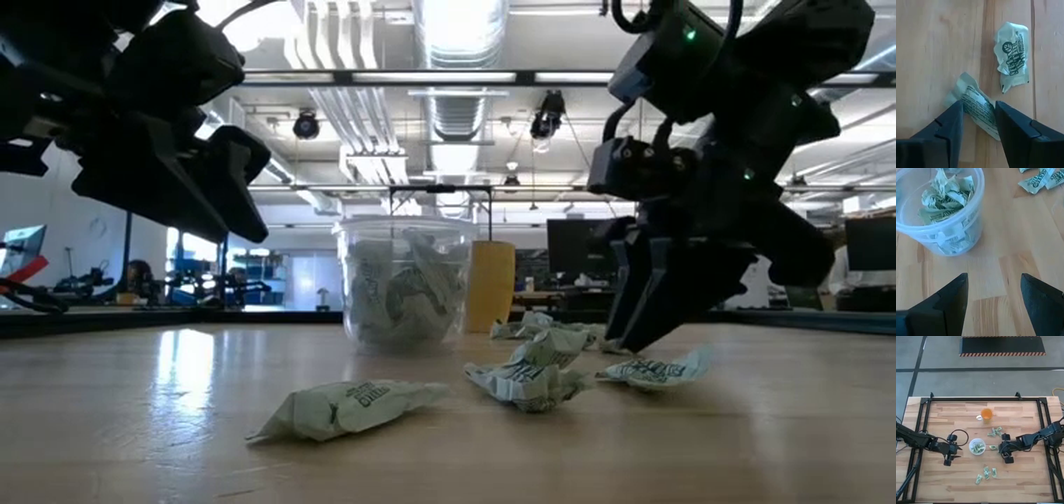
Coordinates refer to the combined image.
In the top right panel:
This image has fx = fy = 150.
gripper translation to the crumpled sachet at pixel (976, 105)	0.4 cm left, 0.4 cm up, 0.2 cm back
